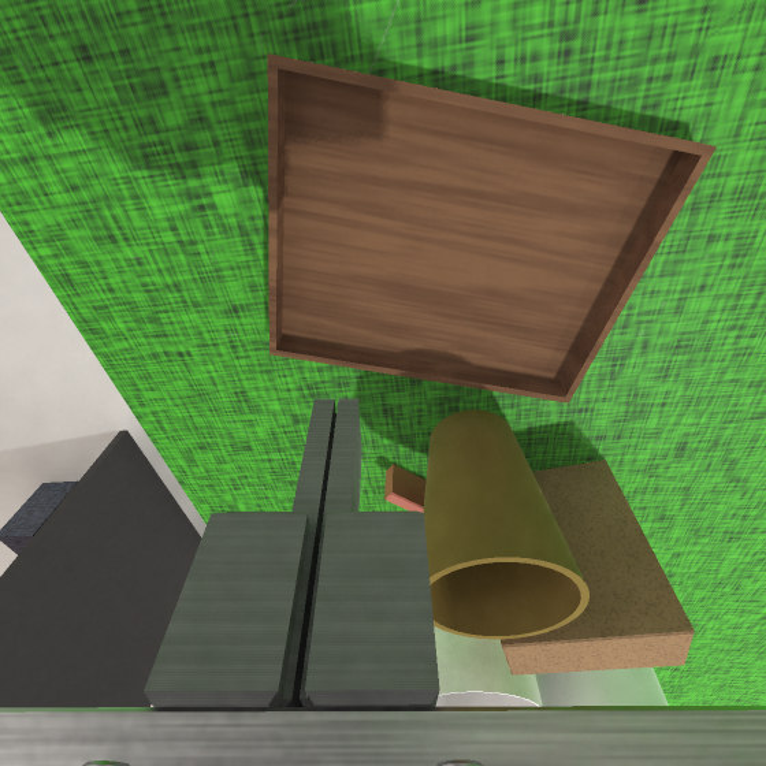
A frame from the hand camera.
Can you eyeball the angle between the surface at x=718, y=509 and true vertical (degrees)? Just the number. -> 90
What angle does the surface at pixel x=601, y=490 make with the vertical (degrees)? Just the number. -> 0
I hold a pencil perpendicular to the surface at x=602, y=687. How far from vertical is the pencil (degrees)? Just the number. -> 90
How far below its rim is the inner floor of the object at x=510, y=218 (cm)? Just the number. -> 1.0
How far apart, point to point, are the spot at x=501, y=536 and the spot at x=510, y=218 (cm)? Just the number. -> 11.6
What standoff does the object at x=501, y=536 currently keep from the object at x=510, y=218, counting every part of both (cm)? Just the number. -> 2.1
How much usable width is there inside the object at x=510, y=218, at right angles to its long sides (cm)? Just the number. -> 10.0
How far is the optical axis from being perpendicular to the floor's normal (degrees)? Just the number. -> 53
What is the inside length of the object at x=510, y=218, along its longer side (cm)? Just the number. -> 13.3
